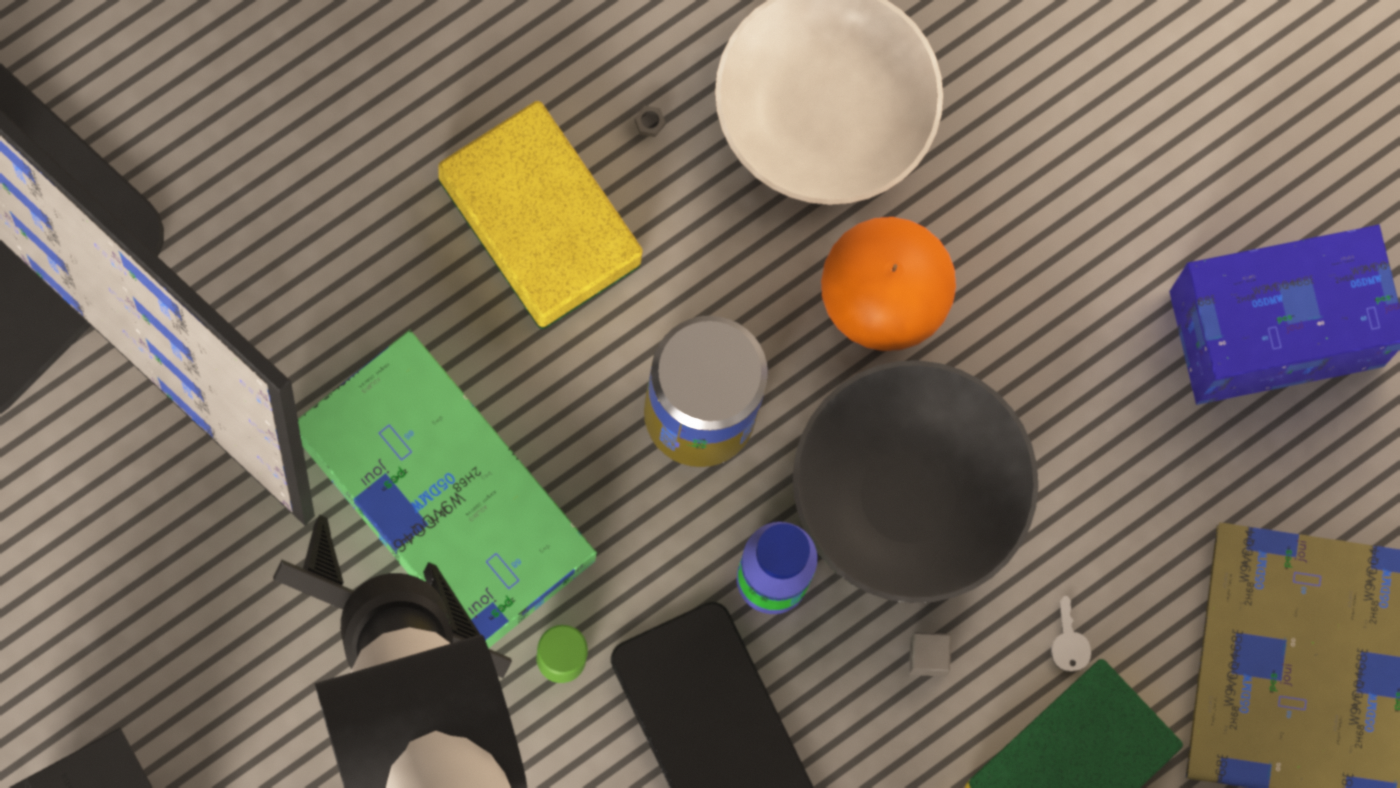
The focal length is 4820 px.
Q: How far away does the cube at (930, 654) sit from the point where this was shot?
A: approximately 280 centimetres
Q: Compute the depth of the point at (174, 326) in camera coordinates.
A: approximately 243 centimetres
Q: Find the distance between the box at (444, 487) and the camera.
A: approximately 279 centimetres
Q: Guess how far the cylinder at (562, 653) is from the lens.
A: approximately 277 centimetres
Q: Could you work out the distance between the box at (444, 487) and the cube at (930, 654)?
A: approximately 30 centimetres
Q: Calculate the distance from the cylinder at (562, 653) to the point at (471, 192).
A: approximately 28 centimetres
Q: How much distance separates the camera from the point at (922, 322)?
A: approximately 280 centimetres
